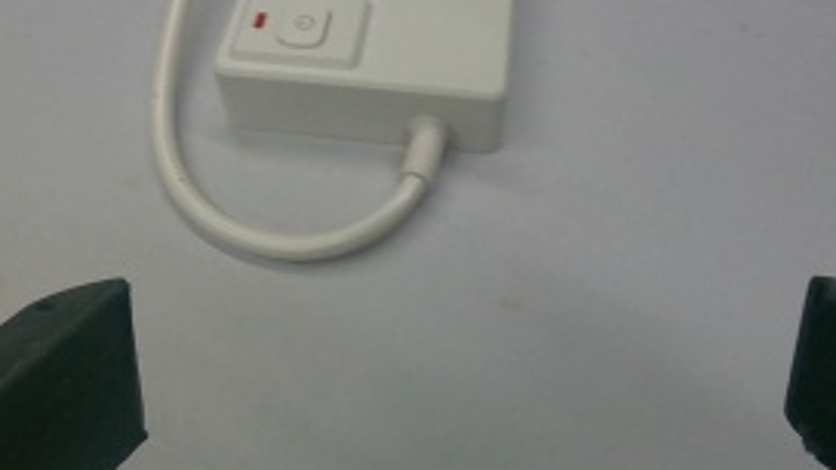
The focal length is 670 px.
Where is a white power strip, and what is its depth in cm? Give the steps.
Position in the image: (370, 32)
Opposite edges: (158, 75), (505, 75)
Span in the image = 505 - 158 = 347 px
Real span ≈ 10.8 cm
Depth = focal length × real span / span in the image = 670 × 10.8 / 347 = 20.9 cm
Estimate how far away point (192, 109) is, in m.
0.216
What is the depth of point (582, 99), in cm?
21.7
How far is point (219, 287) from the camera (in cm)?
18.5
